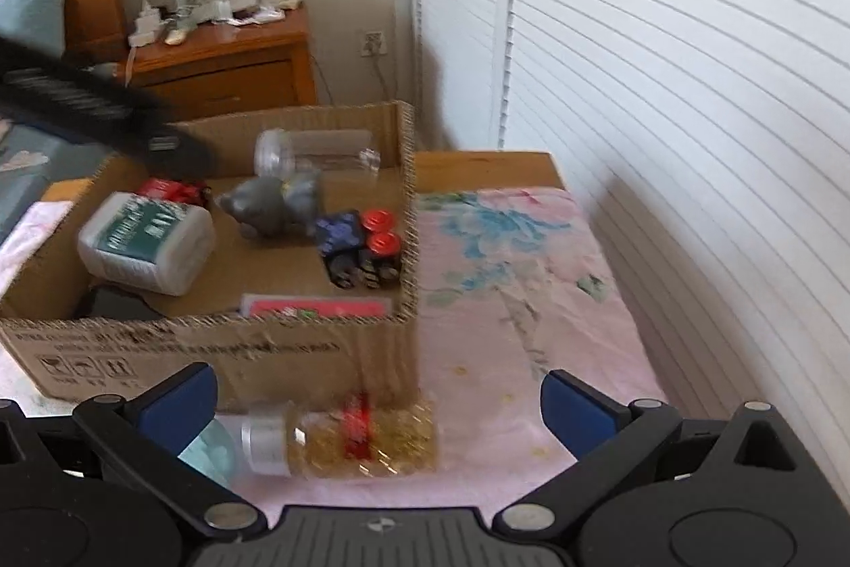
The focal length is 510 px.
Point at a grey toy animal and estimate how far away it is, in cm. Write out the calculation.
Position in the image: (268, 207)
Opposite edges: (224, 211), (321, 202)
Size in the image = √((321 - 224)² + (211 - 202)²) = 97 px
True size ≈ 7.0 cm
Depth = focal length × true size / size in the image = 510 × 7.0 / 97 = 36.8 cm
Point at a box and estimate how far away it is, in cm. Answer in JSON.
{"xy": [309, 362], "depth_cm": 23.6}
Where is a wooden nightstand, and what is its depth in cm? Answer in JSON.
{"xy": [227, 69], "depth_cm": 107.5}
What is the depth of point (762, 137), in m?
0.284
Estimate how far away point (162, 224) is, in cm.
31.5
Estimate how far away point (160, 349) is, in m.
0.232
